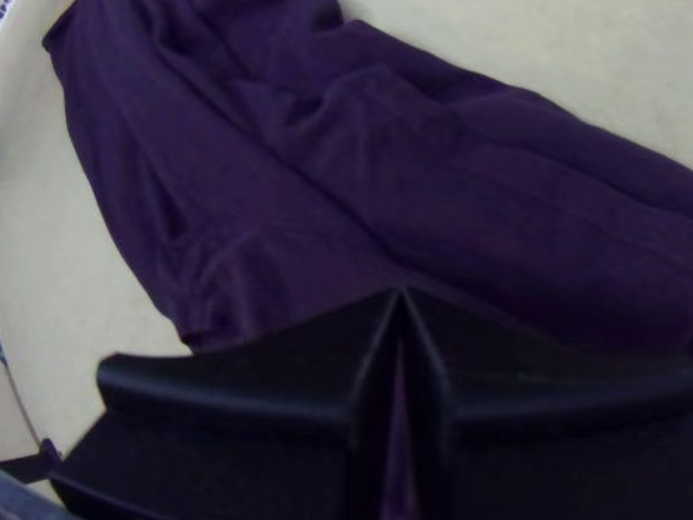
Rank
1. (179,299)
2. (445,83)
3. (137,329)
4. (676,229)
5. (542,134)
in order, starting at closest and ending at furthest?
1. (676,229)
2. (542,134)
3. (445,83)
4. (179,299)
5. (137,329)

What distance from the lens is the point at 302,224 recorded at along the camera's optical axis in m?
0.154

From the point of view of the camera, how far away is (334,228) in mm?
150

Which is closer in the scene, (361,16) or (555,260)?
(555,260)

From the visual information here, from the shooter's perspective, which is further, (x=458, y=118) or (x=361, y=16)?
(x=361, y=16)

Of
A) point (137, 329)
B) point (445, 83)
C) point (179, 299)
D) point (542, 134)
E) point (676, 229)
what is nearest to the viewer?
point (676, 229)

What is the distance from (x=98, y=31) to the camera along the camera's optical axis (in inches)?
10.19

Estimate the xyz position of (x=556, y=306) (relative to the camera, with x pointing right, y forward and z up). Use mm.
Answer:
(64, 122, -16)

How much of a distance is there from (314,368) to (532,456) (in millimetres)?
27

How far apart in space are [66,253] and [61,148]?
94mm

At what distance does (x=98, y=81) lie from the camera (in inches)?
9.81

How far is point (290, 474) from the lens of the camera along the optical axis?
37mm

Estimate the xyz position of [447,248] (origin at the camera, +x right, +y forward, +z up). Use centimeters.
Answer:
(3.2, 13.5, 0.3)

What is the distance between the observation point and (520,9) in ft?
0.515

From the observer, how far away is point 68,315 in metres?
0.299

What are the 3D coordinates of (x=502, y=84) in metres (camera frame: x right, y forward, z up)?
(0.064, 0.159, 0.072)

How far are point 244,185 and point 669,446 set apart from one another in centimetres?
16.2

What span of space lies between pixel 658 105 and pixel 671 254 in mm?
75

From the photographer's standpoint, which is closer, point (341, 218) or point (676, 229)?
point (676, 229)

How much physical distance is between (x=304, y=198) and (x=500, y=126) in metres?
0.075

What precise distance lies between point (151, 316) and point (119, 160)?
0.099 metres

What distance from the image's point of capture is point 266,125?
0.165 meters

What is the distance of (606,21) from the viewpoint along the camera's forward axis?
14.0 centimetres
